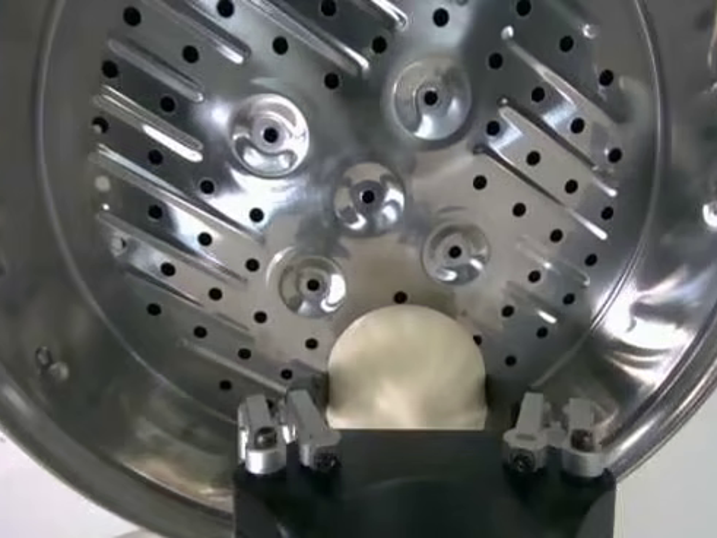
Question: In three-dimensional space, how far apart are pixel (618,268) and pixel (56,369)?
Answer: 10 in

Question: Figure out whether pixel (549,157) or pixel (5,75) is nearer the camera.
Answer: pixel (5,75)

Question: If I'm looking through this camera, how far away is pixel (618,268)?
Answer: 9 in

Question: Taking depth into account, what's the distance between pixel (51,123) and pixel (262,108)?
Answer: 3 in

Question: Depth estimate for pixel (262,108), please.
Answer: 8 in

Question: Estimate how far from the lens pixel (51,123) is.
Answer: 8 in

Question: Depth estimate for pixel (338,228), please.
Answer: 9 in

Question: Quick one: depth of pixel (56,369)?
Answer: 8 in

